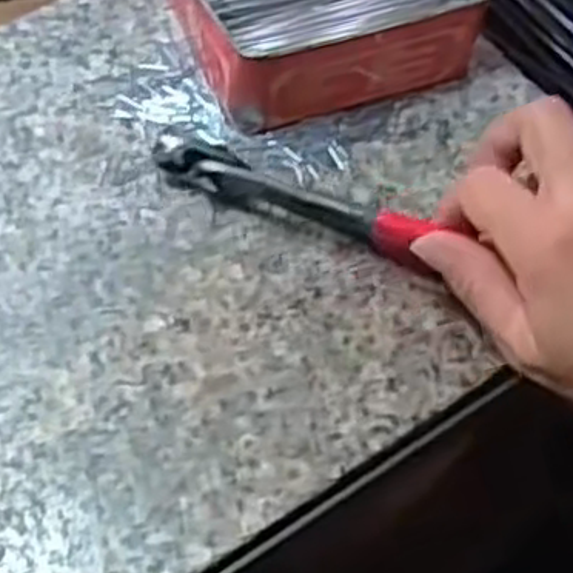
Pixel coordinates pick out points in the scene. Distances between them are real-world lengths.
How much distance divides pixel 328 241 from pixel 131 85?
0.115 metres

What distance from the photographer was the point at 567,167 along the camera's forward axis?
0.361m

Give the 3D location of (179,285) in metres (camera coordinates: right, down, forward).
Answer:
(-0.042, 0.000, 0.409)

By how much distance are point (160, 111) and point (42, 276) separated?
0.094m

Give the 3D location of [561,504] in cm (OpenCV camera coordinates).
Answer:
(28.5, 22.6, 111.9)

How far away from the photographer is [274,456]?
37.8cm

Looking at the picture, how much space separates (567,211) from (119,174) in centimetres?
18.4

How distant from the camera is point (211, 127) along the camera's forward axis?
448 mm

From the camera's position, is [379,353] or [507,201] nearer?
[507,201]

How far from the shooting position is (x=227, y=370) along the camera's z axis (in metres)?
0.393

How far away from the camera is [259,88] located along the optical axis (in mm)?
427

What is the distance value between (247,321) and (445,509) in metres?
0.710

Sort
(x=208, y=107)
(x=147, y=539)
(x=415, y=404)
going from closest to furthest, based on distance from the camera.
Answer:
(x=147, y=539) → (x=415, y=404) → (x=208, y=107)

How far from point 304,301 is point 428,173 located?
8.4 centimetres

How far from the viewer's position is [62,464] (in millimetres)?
368

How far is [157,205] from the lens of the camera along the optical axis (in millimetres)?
427

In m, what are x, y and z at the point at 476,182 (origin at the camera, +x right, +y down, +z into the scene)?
(0.066, -0.036, 0.368)

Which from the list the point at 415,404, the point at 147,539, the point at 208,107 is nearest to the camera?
the point at 147,539

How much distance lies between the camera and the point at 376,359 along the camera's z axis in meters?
0.401

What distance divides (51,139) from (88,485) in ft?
0.509

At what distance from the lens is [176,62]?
465 millimetres

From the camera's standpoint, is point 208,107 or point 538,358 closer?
point 538,358

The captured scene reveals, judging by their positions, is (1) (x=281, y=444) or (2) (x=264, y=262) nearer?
(1) (x=281, y=444)
